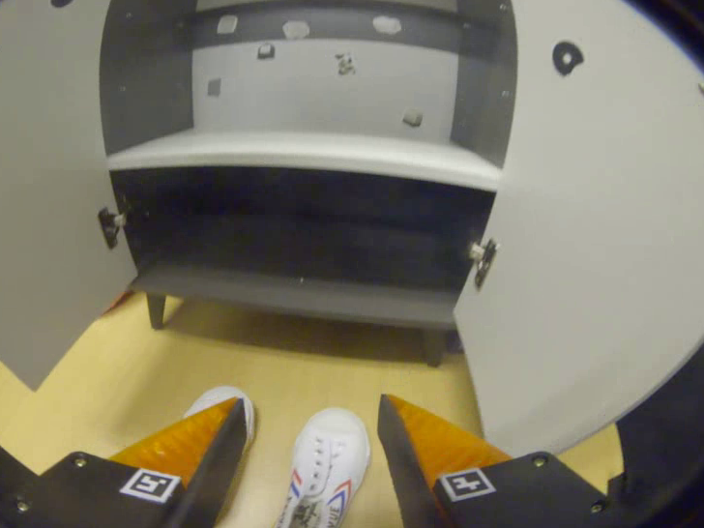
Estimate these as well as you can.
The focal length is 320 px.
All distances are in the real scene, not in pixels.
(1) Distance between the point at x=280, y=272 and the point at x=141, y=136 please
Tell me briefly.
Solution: Just about 0.325m.
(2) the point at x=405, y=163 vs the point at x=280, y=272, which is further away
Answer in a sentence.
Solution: The point at x=280, y=272 is deeper.
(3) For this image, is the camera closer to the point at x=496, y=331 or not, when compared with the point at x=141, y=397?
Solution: yes
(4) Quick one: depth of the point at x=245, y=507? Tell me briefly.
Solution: Roughly 0.251m from the viewpoint.
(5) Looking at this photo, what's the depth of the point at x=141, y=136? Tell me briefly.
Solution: Roughly 0.342m.
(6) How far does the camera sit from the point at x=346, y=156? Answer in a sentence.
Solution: It's about 0.280m away.
